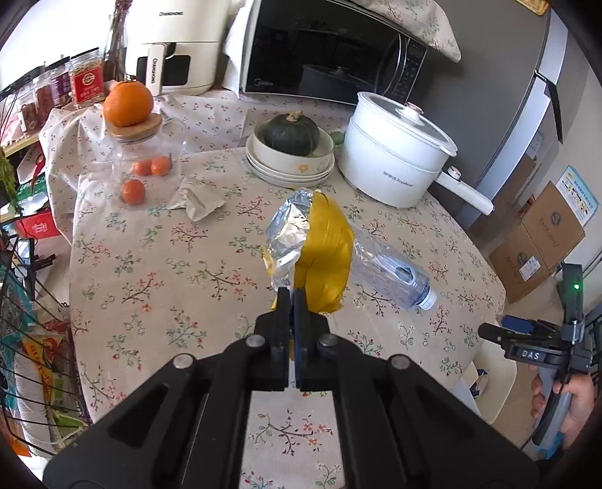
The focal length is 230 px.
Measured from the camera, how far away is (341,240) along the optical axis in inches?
5.93

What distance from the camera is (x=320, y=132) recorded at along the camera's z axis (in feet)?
1.390

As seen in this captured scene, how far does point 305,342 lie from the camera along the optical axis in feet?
0.263

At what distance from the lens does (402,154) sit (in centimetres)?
35.0

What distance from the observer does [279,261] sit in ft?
0.479

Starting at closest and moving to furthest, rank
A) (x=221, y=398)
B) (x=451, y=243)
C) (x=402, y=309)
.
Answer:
1. (x=221, y=398)
2. (x=402, y=309)
3. (x=451, y=243)

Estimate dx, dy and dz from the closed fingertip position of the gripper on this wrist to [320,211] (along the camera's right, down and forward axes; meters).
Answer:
(0.019, -0.051, 0.021)

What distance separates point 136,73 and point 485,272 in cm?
91.5

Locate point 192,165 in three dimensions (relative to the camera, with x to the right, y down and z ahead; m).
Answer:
(-0.190, -0.137, 0.405)

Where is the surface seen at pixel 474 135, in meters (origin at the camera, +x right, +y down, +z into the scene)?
(0.537, -0.295, 0.470)

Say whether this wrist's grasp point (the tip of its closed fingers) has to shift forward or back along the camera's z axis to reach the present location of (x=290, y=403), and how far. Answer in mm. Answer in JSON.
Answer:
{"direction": "forward", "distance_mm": 66}

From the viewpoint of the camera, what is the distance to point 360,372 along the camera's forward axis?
62mm

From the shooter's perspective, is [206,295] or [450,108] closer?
[206,295]

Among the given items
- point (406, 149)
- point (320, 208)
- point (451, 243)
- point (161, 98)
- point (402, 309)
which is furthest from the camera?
point (451, 243)

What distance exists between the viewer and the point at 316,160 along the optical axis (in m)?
0.366

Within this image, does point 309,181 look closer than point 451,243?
Yes

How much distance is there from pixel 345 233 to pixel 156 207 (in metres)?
0.304

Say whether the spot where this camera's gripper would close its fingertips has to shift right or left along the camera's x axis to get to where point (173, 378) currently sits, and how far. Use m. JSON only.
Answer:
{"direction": "left", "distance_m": 0.037}

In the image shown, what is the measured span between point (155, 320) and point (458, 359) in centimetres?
42.6

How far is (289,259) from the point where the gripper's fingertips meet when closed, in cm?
2.4

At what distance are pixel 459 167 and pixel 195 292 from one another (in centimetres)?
75.2

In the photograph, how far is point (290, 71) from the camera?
0.388 metres

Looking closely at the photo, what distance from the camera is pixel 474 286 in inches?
14.07

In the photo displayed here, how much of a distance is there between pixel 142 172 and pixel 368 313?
1.429 feet

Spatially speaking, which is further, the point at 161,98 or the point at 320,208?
the point at 161,98

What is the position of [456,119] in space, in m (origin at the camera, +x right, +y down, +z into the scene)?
(0.512, -0.365, 0.512)

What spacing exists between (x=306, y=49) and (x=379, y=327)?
512mm
